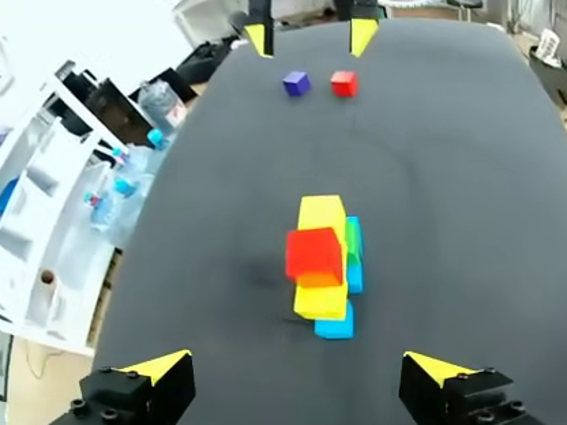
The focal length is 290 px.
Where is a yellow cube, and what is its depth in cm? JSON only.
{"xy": [314, 303], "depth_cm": 19.2}
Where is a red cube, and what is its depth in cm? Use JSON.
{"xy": [314, 251], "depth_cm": 17.4}
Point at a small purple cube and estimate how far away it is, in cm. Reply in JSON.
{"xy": [296, 82], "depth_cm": 40.2}
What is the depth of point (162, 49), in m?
1.94
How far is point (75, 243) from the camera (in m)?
1.38
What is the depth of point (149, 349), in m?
0.32
